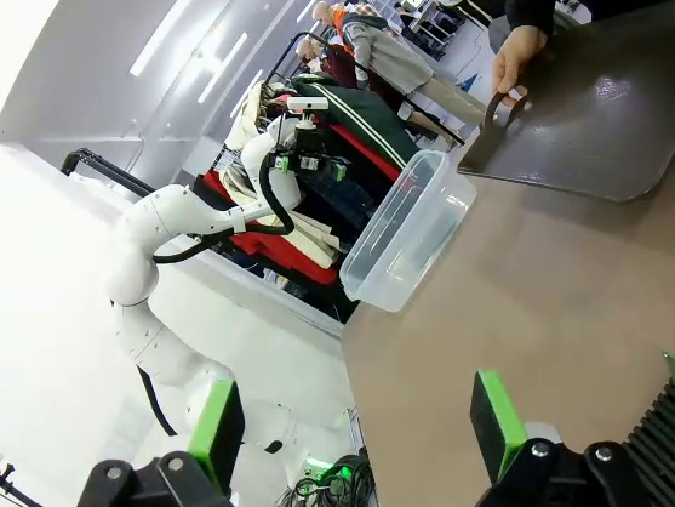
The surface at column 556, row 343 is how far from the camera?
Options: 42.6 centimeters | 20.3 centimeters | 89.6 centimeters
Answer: 42.6 centimeters
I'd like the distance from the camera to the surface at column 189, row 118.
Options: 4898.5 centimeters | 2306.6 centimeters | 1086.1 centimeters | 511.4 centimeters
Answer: 511.4 centimeters
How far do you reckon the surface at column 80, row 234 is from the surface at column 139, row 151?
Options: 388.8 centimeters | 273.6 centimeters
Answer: 273.6 centimeters
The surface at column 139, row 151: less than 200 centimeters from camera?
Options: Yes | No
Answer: No
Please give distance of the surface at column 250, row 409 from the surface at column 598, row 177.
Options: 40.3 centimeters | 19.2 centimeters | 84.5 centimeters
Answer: 84.5 centimeters
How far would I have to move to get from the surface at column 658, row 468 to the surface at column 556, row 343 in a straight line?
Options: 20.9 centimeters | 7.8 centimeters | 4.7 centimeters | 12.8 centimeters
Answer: 20.9 centimeters
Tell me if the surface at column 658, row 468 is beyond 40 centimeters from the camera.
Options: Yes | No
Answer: No
